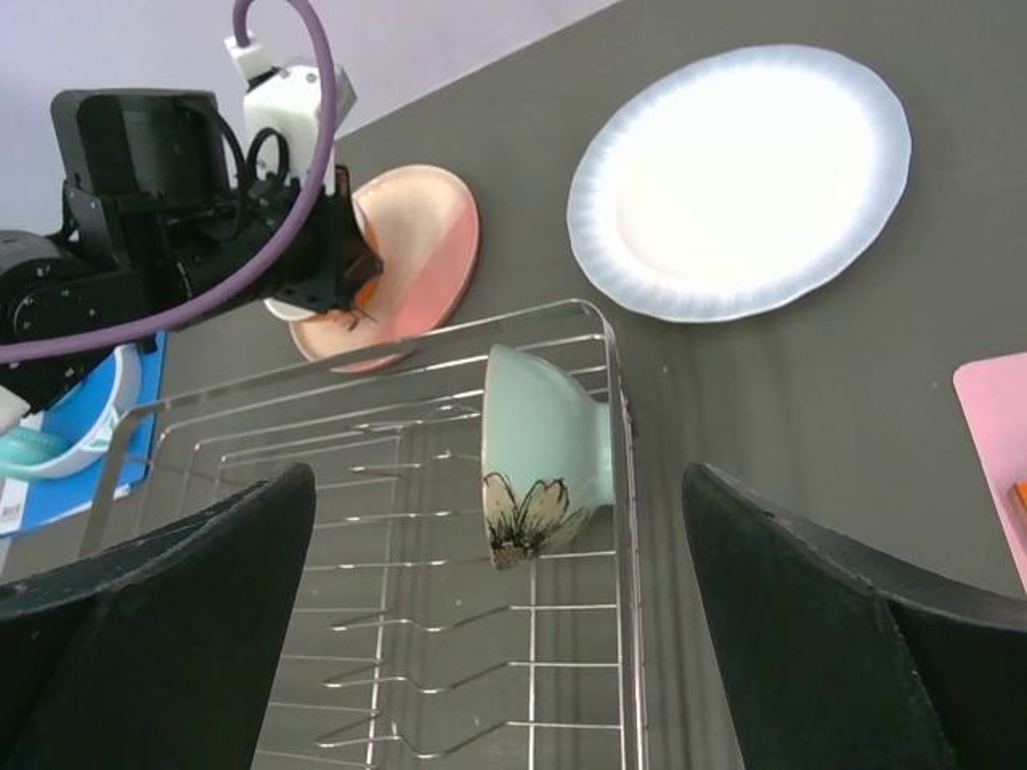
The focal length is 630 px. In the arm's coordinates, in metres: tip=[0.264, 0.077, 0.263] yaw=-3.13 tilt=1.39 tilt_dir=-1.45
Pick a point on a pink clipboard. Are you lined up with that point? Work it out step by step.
Pink clipboard: at (989, 385)
Where the gripper would land if lowered vertically: (715, 615)
Error right in the image ≈ 0.156 m
Error up in the image ≈ 0.101 m
Image right, in the arm's axes = (cos(yaw), sin(yaw)) = (cos(-3.13), sin(-3.13)) = (-1.000, -0.012)
Image up, in the arm's axes = (-sin(yaw), cos(yaw)) = (0.012, -1.000)
Move = error right × image right + error up × image up = 0.156 × (-1.000, -0.012) + 0.101 × (0.012, -1.000) = (-0.155, -0.103) m
Target = tip + move = (0.264, 0.077) + (-0.155, -0.103) = (0.109, -0.026) m
Distance to move = √((-0.155)² + (-0.103)²) = 0.186 m
Lined up (within 0.02 m)? 0.186 ≥ 0.02, so no
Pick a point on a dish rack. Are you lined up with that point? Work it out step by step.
Dish rack: at (429, 658)
Where the gripper would land if lowered vertically: (715, 615)
Error right in the image ≈ -0.186 m
Error up in the image ≈ -0.016 m
Image right, in the arm's axes = (cos(yaw), sin(yaw)) = (cos(-3.13), sin(-3.13)) = (-1.000, -0.012)
Image up, in the arm's axes = (-sin(yaw), cos(yaw)) = (0.012, -1.000)
Move = error right × image right + error up × image up = -0.186 × (-1.000, -0.012) + (-0.016) × (0.012, -1.000) = (0.186, 0.018) m
Target = tip + move = (0.264, 0.077) + (0.186, 0.018) = (0.450, 0.095) m
Distance to move = √(0.186² + 0.018²) = 0.187 m
Lined up (within 0.02 m)? 0.187 ≥ 0.02, so no
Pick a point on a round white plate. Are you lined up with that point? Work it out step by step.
Round white plate: at (740, 183)
Where the gripper would land if lowered vertically: (715, 615)
Error right in the image ≈ 0.062 m
Error up in the image ≈ 0.263 m
Image right, in the arm's axes = (cos(yaw), sin(yaw)) = (cos(-3.13), sin(-3.13)) = (-1.000, -0.012)
Image up, in the arm's axes = (-sin(yaw), cos(yaw)) = (0.012, -1.000)
Move = error right × image right + error up × image up = 0.062 × (-1.000, -0.012) + 0.263 × (0.012, -1.000) = (-0.059, -0.264) m
Target = tip + move = (0.264, 0.077) + (-0.059, -0.264) = (0.205, -0.187) m
Distance to move = √((-0.059)² + (-0.264)²) = 0.271 m
Lined up (within 0.02 m)? 0.271 ≥ 0.02, so no
